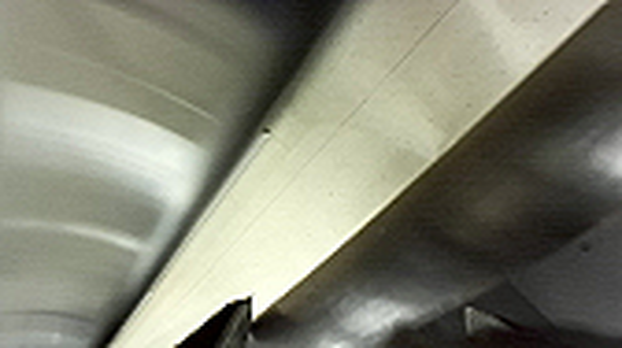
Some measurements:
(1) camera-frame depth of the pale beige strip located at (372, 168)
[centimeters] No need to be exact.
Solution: 82cm, roughly.
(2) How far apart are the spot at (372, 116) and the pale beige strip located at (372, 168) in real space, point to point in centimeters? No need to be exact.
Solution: That's roughly 13cm.
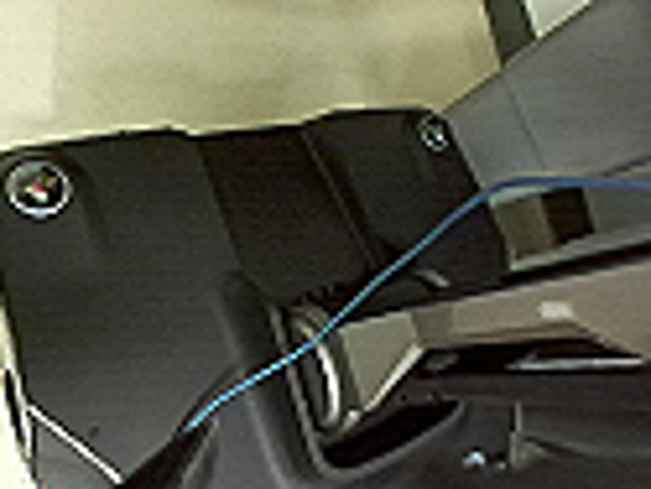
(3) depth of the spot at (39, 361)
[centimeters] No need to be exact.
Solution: 39cm, roughly.
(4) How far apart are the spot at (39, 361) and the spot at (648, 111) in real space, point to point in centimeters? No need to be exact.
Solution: That's roughly 75cm.
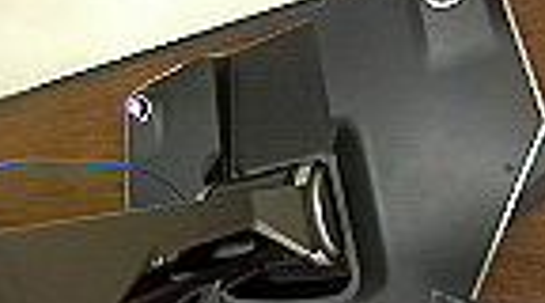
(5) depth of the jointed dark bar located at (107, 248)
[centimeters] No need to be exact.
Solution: 18cm, roughly.
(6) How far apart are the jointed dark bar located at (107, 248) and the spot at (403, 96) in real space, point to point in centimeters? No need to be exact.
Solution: That's roughly 37cm.
